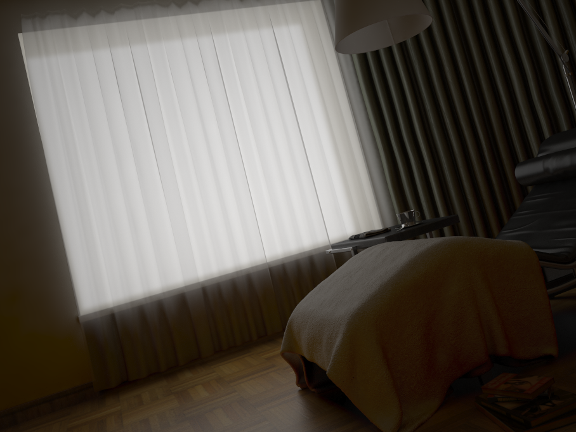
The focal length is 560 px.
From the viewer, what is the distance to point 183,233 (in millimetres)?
3505

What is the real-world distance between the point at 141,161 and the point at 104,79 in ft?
1.85

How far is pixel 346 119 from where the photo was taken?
397cm

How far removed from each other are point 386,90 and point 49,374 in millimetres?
2770

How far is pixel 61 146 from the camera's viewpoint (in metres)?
3.34

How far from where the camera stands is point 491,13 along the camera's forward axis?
352cm

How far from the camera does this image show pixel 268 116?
376 centimetres

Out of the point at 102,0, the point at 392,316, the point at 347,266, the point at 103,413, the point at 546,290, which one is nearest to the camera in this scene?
the point at 392,316

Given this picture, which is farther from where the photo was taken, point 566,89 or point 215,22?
point 215,22

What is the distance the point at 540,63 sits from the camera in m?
3.45

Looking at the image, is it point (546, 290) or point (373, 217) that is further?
point (373, 217)

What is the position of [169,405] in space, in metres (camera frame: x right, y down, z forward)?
(-0.57, 0.91, 2.79)

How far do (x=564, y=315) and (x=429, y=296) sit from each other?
96cm

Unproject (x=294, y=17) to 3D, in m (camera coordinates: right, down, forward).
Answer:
(0.05, -1.42, 3.91)

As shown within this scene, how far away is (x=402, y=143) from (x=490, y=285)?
2017mm

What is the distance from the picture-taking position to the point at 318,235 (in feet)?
12.5

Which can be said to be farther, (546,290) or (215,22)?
(215,22)

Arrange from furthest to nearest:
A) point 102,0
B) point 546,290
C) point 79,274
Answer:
1. point 102,0
2. point 79,274
3. point 546,290

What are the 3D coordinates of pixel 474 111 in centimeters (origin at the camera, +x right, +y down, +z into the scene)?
(123, -69, 362)

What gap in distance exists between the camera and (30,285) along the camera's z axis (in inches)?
131

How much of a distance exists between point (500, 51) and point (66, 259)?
9.88 ft

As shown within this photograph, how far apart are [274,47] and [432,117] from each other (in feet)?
3.91

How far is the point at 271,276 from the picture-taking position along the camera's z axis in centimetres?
371
